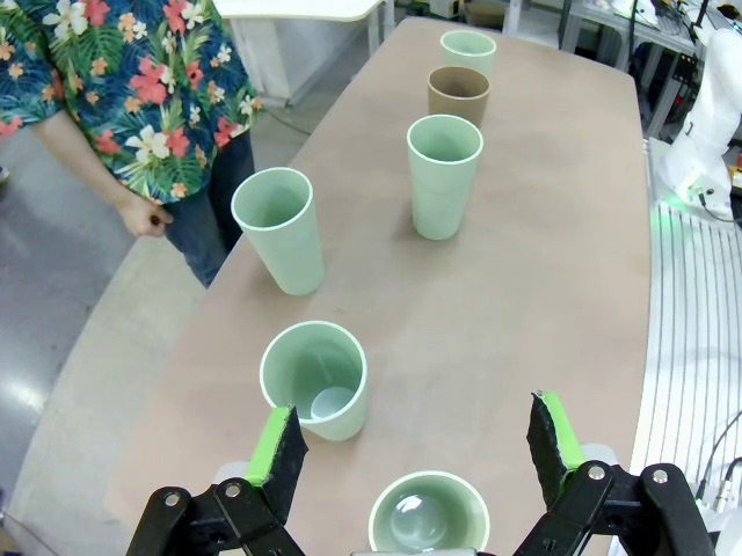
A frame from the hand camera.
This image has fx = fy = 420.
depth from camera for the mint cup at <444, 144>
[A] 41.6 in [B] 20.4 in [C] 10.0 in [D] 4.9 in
B
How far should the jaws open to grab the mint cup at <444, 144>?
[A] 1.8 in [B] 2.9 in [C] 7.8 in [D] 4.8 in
B
